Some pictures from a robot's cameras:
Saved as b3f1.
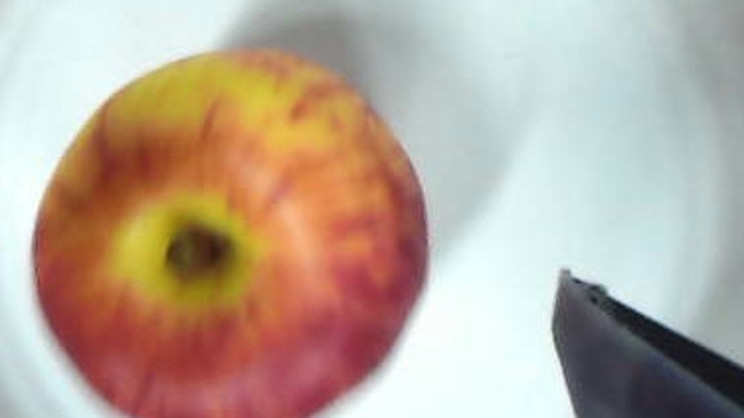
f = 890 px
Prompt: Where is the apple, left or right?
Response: left

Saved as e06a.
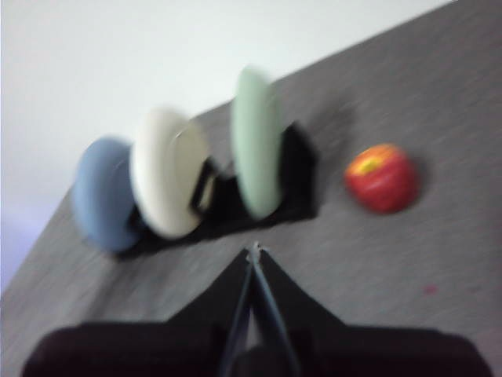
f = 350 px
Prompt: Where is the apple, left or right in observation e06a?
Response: right

